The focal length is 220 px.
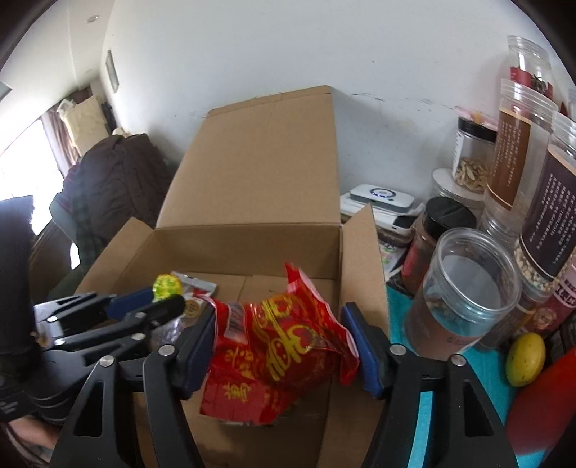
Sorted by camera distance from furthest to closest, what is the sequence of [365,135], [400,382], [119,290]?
1. [365,135]
2. [119,290]
3. [400,382]

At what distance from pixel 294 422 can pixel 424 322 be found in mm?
136

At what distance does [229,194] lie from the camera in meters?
0.243

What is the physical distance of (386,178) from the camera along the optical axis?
1.058 ft

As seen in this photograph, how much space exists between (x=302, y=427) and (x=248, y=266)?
0.192 m

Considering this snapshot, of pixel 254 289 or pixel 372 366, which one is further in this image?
pixel 254 289

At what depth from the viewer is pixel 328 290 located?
0.816 feet

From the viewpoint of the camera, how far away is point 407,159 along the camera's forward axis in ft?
0.899

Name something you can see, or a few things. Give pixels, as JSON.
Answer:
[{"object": "red snack bag", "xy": [277, 346]}]

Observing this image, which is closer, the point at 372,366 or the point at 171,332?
the point at 372,366

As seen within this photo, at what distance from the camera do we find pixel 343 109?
11.52 inches

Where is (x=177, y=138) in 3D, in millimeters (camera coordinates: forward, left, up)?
(792, 458, 458)

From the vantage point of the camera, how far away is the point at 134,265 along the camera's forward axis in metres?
0.223

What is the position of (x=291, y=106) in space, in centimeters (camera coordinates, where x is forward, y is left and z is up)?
(28.0, -1.0, 20.5)

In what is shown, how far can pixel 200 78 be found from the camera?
45.7 centimetres

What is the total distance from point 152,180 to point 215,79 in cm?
40.7

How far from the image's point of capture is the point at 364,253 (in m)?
0.148

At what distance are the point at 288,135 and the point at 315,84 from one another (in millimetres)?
140
